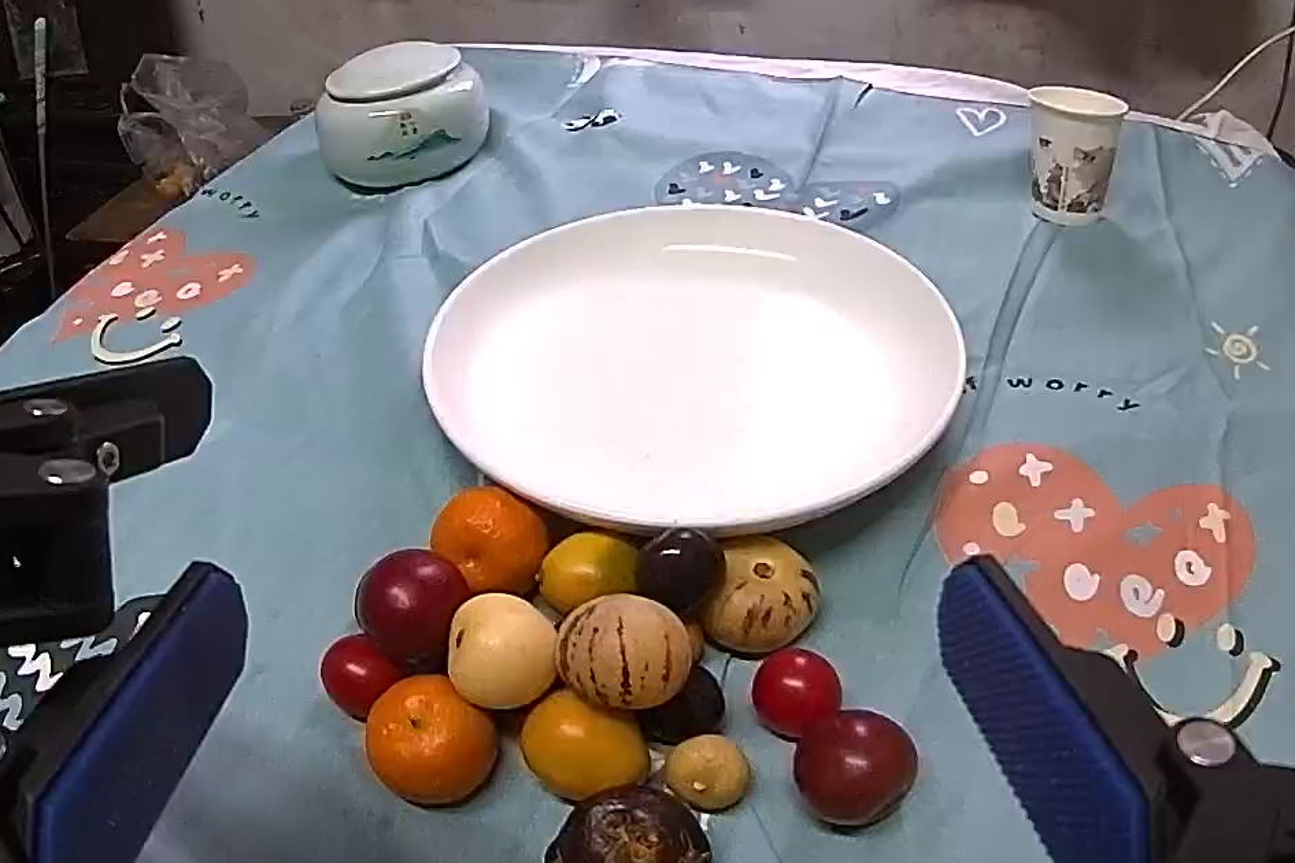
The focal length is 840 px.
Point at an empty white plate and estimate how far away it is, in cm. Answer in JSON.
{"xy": [695, 489], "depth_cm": 35.0}
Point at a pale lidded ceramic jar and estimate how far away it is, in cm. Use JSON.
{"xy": [403, 115], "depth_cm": 58.2}
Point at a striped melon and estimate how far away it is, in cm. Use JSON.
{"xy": [626, 649], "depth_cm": 23.4}
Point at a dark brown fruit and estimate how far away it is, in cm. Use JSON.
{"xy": [629, 852], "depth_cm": 21.1}
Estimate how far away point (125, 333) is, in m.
0.484
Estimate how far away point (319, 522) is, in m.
0.357
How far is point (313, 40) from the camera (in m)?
1.477
